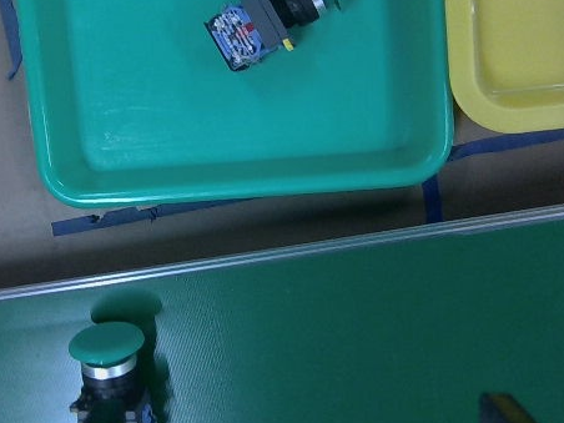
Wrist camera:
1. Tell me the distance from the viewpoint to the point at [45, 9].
34.4 centimeters.
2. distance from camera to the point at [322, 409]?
32.7 centimeters.
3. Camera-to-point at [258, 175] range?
35.8 centimeters.
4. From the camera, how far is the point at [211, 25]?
33.1 centimeters.
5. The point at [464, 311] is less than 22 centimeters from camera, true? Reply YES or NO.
NO.
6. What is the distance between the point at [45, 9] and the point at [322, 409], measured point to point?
28.8 centimeters.
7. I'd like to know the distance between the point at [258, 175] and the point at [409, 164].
9.2 centimeters.
